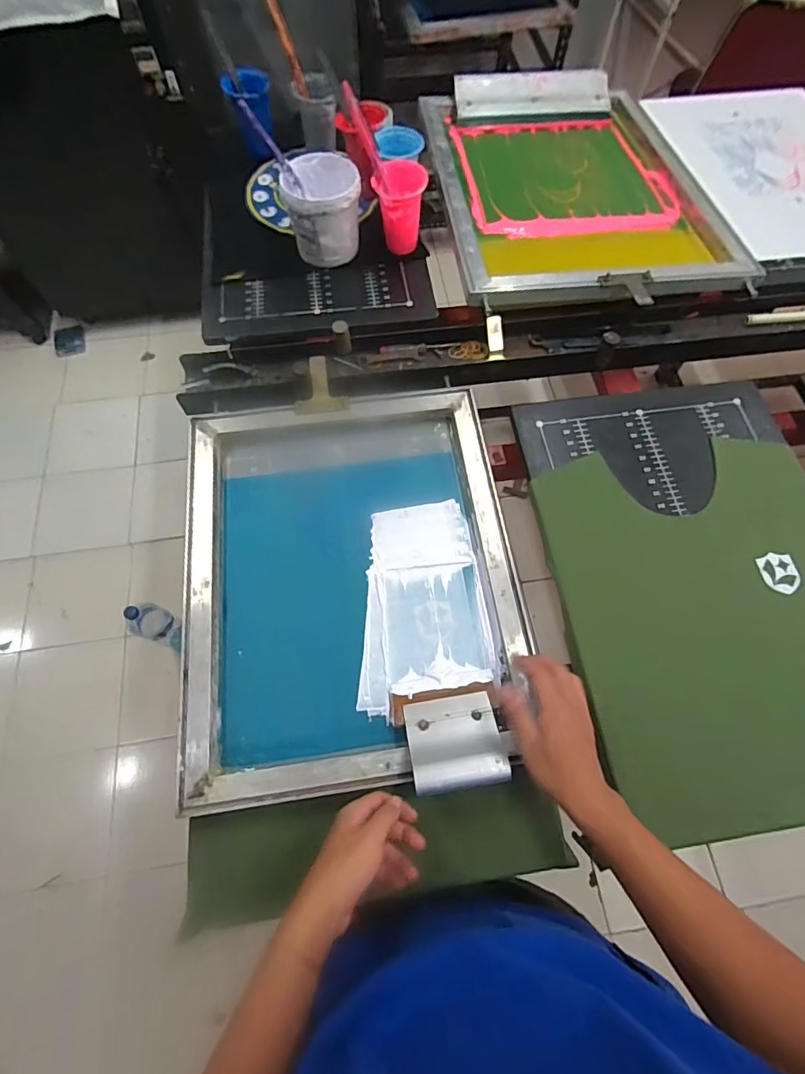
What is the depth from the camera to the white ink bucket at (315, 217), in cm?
83.2
